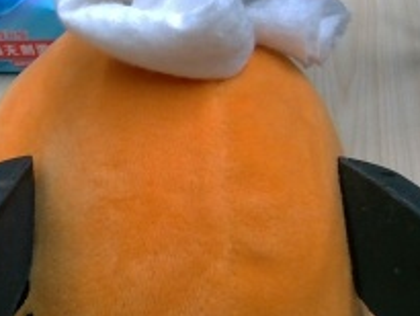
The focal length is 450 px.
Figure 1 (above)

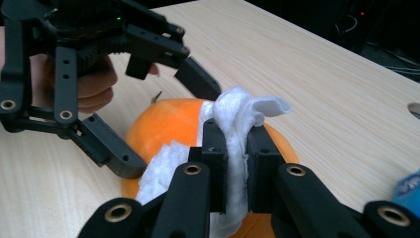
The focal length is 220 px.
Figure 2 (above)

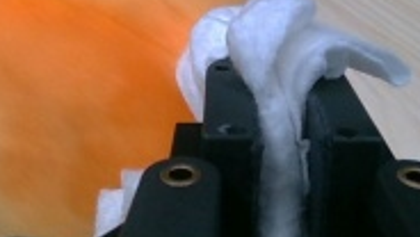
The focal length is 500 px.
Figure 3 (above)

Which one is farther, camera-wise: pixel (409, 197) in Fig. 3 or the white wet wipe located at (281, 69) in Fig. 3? white wet wipe located at (281, 69) in Fig. 3
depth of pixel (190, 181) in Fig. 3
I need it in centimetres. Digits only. 6.9
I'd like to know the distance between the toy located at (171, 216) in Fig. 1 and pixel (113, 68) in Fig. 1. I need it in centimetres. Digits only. 3.2
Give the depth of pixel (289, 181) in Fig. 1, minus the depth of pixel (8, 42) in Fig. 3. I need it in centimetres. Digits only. -3.1
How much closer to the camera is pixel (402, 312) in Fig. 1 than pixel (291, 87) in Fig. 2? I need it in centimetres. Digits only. 27.2
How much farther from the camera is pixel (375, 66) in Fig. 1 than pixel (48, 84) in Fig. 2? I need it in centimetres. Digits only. 11.8
